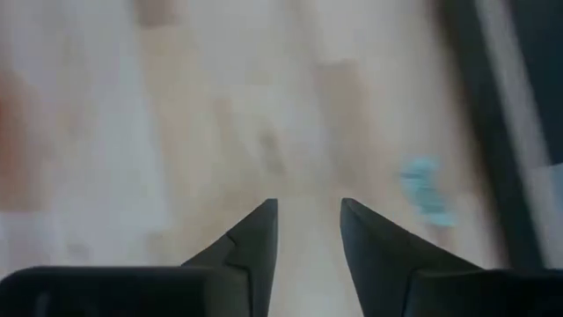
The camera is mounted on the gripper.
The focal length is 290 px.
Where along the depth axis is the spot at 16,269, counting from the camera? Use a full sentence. The spot at 16,269 sits 21 cm from the camera.
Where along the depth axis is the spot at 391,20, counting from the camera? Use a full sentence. The spot at 391,20 sits 21 cm from the camera.
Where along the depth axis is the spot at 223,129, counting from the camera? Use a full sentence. The spot at 223,129 sits 21 cm from the camera.
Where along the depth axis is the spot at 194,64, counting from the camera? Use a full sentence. The spot at 194,64 sits 21 cm from the camera.
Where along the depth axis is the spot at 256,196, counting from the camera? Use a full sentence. The spot at 256,196 sits 21 cm from the camera.
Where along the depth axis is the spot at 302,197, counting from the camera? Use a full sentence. The spot at 302,197 sits 21 cm from the camera.
